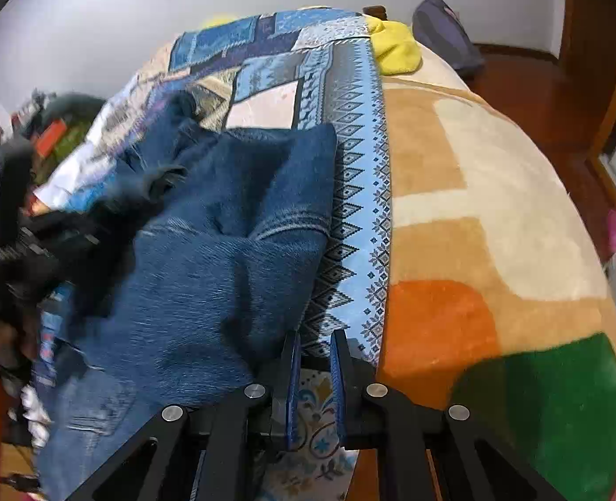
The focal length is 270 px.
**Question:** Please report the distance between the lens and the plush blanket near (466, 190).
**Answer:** Around 145 mm

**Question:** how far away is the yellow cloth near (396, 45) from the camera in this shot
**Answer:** Around 304 mm

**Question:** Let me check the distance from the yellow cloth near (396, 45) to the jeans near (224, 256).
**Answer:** Around 400 mm

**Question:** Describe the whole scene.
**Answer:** Dark blue denim clothing lies on what looks like a bed, on top of a patterned patchwork cloth. Beside it is a soft-looking blanket with large patches of tan, cream, orange and green, and a bright yellow cloth sits near the far edge. Black gripper fingers reach in from the bottom, and a reddish-brown floor shows at the upper right.

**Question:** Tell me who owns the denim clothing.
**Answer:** Can't tell from the photo.

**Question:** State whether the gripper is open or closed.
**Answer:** The gripper is open, with a gap between its two black fingers.

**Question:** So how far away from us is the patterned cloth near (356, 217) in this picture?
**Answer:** Around 163 mm

